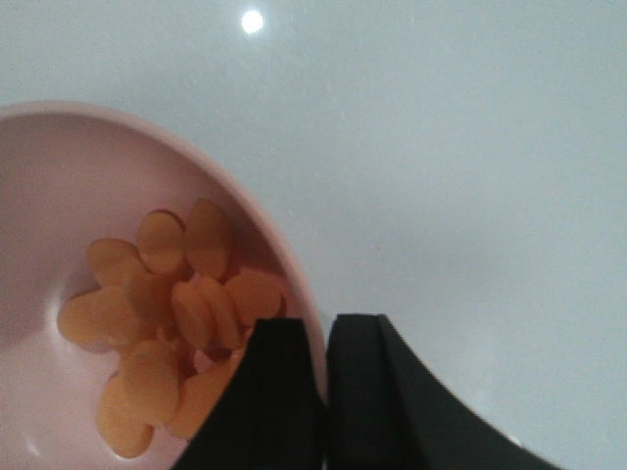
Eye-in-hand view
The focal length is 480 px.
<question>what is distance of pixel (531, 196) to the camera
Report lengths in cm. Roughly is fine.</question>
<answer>18 cm</answer>
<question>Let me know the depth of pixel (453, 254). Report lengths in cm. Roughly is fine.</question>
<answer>19 cm</answer>
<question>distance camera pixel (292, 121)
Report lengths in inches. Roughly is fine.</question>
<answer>8 in</answer>
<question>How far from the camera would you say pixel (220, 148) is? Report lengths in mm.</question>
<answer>200 mm</answer>
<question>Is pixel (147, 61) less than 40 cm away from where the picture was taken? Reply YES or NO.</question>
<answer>YES</answer>
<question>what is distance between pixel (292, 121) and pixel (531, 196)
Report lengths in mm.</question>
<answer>97 mm</answer>
